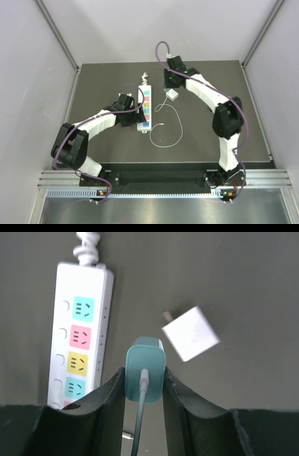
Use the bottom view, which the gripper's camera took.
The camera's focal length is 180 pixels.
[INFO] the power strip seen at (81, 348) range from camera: 0.276m
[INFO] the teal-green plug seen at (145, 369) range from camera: 0.128m
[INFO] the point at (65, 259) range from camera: 0.289m
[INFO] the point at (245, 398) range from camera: 0.270m
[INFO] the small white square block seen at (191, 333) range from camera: 0.239m
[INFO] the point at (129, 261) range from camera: 0.270m
